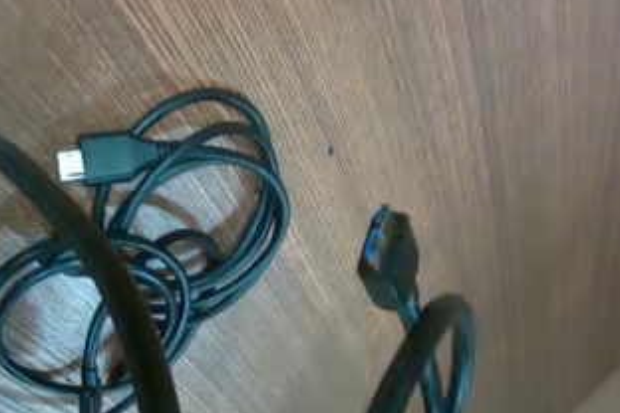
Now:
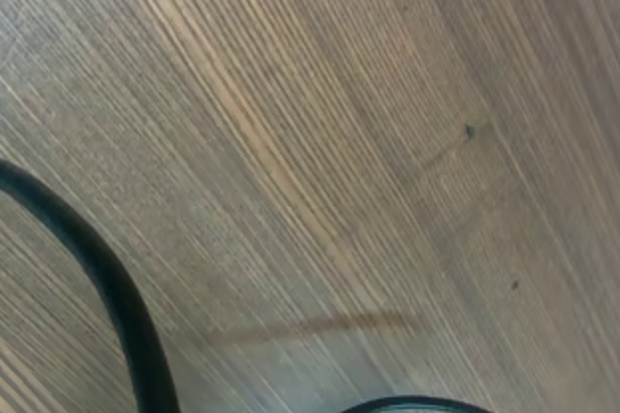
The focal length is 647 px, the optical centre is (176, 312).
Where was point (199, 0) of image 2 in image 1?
out of view
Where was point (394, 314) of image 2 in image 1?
out of view
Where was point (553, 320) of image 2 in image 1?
out of view
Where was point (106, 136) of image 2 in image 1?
out of view
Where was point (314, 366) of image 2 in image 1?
out of view
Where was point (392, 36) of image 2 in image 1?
out of view
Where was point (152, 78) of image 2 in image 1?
out of view
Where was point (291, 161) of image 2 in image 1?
out of view
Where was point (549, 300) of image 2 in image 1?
out of view
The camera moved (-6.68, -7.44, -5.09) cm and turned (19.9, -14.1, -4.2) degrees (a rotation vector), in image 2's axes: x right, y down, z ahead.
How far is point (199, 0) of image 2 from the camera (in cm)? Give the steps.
Match in image 1: out of view, so can't triangulate
Depth by eye ~ 23.4 cm
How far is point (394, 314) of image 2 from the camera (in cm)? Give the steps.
Match in image 1: out of view, so can't triangulate
Depth by eye ~ 29.9 cm
